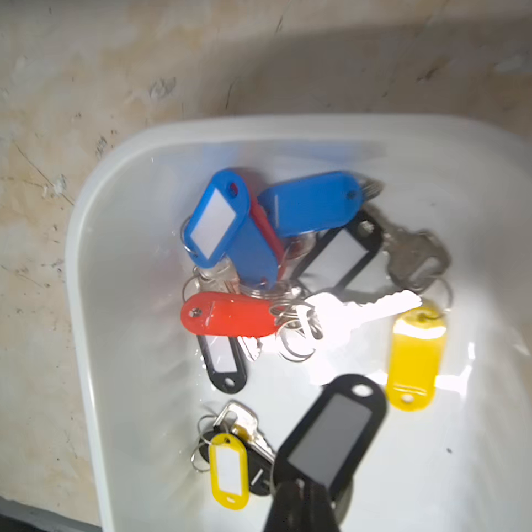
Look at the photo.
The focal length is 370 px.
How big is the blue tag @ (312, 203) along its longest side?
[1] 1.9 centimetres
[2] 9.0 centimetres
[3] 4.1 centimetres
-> [3]
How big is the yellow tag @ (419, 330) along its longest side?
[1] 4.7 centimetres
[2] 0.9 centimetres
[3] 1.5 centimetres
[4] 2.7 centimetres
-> [1]
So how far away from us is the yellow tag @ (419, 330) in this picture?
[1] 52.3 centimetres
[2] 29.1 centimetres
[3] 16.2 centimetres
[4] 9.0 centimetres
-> [3]
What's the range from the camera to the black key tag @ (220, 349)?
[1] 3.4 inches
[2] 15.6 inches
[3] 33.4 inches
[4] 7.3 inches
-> [4]
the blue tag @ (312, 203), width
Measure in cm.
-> 2.1 centimetres
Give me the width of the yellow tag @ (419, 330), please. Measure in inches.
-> 0.8 inches
